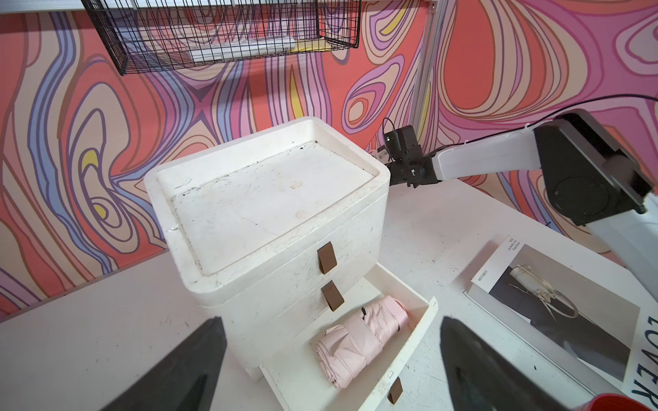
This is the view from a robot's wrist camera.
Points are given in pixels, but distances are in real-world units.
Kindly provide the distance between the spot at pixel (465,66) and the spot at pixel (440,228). 45.5 cm
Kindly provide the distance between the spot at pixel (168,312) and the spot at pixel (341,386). 35.2 cm
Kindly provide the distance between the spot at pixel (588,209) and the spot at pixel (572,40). 42.8 cm
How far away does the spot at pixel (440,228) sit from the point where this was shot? 58.4 cm
